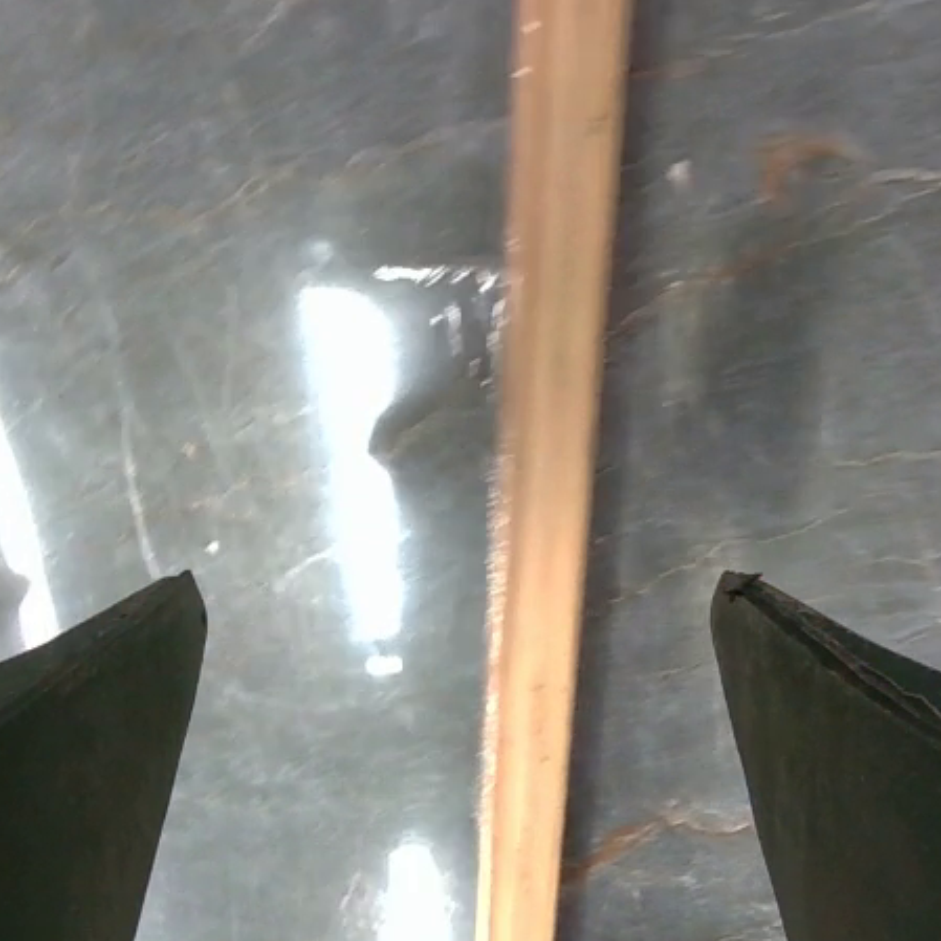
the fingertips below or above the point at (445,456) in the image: Below.
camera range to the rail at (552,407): 180 mm.
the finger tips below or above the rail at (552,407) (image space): Below.
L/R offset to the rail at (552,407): Right: 19 mm.
